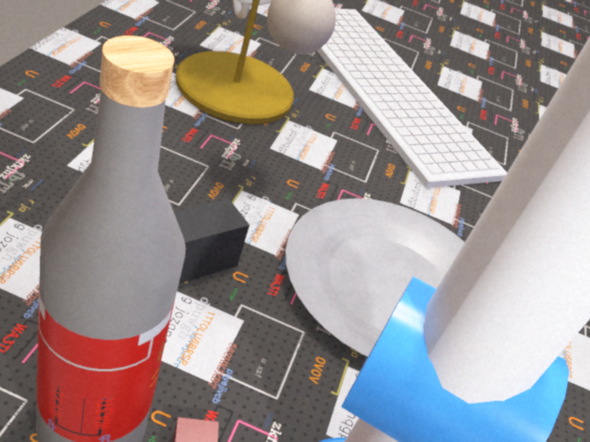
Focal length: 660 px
Which one's further back, the keyboard located at [405, 108] or the spot at [100, 387]?
Answer: the keyboard located at [405, 108]
For this photo, is the spot at [237, 56] or the bottle located at [111, 263] closer to the camera?
Answer: the bottle located at [111, 263]
Which one is closer to the lens, the spot at [122, 131] or the spot at [378, 318], in this image?
Answer: the spot at [122, 131]
